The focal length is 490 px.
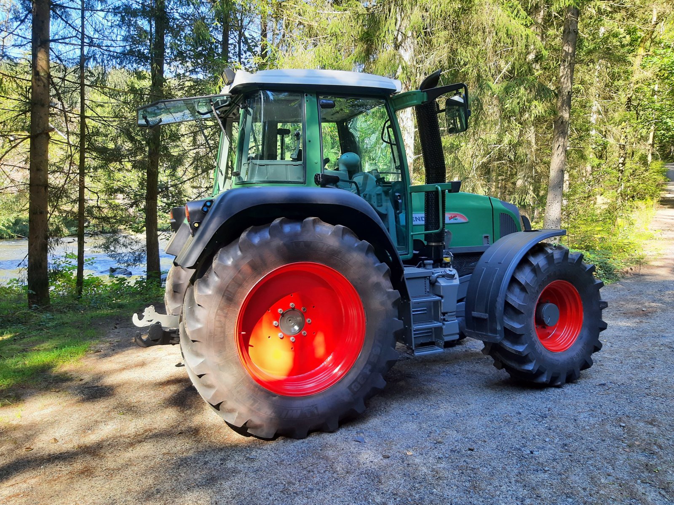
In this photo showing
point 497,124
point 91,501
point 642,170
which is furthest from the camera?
point 642,170

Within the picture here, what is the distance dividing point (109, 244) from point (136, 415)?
27.2ft

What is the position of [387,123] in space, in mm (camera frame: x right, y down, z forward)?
(398, -1013, 3871)

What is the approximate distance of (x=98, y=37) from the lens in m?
9.06

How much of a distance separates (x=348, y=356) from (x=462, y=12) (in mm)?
7064

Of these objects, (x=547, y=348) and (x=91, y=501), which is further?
(x=547, y=348)

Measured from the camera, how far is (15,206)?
8906 mm

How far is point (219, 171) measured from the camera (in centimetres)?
406

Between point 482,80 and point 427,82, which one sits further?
point 482,80

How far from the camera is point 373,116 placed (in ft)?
12.6

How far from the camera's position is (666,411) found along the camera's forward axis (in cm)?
325

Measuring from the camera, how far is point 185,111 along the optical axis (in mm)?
3912

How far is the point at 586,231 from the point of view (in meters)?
10.6

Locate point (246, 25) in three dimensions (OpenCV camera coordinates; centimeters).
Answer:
(-209, -522, 1134)

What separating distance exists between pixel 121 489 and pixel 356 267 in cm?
177

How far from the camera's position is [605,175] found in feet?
42.7

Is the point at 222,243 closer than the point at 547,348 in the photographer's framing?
Yes

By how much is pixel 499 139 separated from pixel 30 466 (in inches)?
412

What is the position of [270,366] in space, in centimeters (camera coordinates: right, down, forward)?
(-44, 75, 324)

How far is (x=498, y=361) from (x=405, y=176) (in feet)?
5.33

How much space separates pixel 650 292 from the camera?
24.9 ft

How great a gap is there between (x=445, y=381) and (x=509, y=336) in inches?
27.0

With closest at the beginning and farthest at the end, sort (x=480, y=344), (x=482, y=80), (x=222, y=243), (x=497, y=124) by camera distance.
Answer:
(x=222, y=243)
(x=480, y=344)
(x=482, y=80)
(x=497, y=124)
